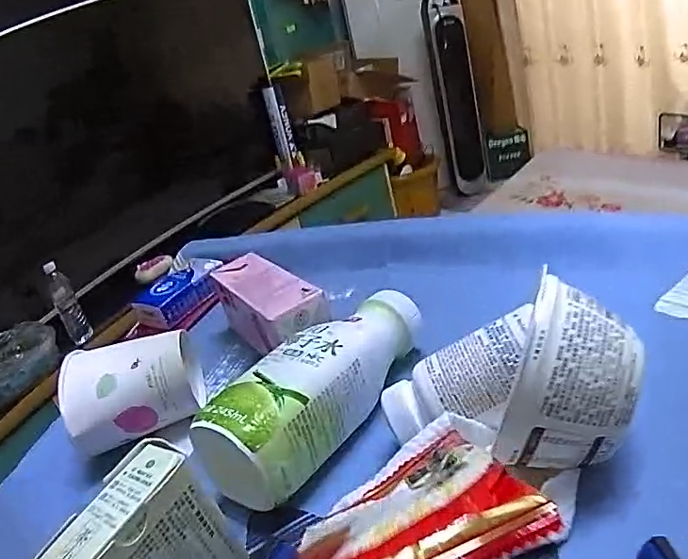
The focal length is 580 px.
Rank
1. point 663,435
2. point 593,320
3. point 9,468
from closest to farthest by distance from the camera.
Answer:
point 593,320 < point 663,435 < point 9,468

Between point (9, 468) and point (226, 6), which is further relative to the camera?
point (226, 6)

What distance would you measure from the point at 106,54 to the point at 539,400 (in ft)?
6.028

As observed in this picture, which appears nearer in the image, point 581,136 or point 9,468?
point 9,468

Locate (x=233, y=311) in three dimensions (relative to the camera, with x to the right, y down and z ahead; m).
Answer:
(-0.081, 0.021, 0.417)

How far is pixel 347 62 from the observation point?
2.290 meters

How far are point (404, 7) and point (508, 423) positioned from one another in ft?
8.358

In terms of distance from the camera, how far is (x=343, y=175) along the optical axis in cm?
210.5

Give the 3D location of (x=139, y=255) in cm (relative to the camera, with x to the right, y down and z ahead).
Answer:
(-66.3, -9.8, 180.0)

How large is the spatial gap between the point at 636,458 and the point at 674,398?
0.162 ft

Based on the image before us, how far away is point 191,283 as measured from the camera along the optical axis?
1.609 feet

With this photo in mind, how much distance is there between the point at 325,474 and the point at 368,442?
0.095ft

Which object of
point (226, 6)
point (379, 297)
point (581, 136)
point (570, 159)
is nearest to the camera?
point (379, 297)

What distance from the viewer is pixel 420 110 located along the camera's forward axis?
8.245ft

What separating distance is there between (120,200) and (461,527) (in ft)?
6.003

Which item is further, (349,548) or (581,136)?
(581,136)

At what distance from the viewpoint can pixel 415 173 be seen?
7.912 ft

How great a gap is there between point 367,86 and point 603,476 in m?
2.260

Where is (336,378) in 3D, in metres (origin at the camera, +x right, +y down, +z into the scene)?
(-0.004, 0.048, 0.283)

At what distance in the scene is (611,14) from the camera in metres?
2.339

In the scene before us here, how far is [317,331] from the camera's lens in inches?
12.20

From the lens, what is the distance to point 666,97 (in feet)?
7.752

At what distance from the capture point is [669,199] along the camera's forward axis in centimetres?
173.5
